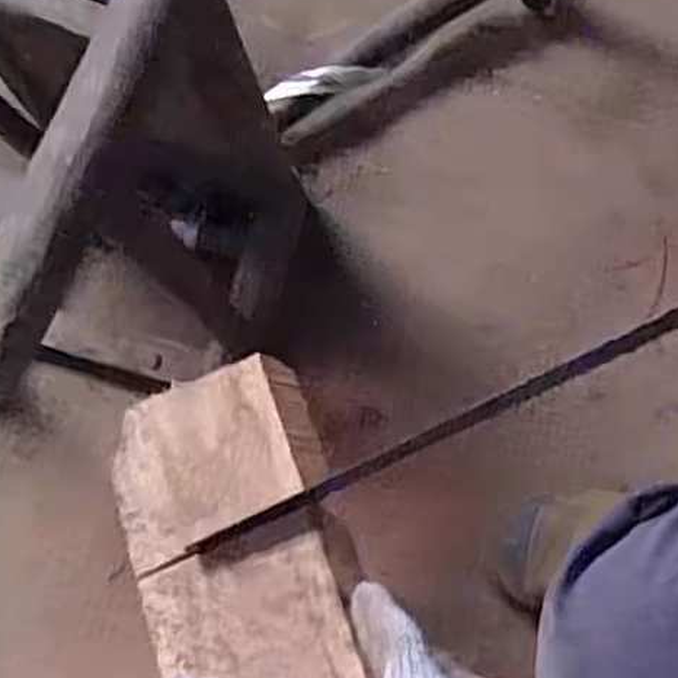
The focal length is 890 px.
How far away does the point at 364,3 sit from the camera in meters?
0.944

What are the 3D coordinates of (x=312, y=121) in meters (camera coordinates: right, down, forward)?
(-0.024, -0.213, 0.867)

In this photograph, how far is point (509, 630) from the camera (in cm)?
73.2

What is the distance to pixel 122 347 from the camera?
811 mm

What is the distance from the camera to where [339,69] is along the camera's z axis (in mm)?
856

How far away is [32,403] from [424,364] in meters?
0.363

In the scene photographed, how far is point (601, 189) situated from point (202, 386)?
1.826ft

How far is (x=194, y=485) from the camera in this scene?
1.521 ft

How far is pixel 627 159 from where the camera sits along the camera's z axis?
880mm

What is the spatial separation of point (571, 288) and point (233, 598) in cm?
54.3

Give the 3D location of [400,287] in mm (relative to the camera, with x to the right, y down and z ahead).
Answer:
(62, -51, 867)

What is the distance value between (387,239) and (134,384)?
0.909ft

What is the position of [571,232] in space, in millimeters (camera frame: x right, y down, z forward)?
(234, -108, 880)

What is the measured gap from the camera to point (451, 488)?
778mm

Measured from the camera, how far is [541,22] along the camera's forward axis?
0.893 metres

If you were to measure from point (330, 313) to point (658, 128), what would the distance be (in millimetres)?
382

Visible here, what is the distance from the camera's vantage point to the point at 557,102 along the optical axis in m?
0.894

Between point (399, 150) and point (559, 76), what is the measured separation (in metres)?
0.183
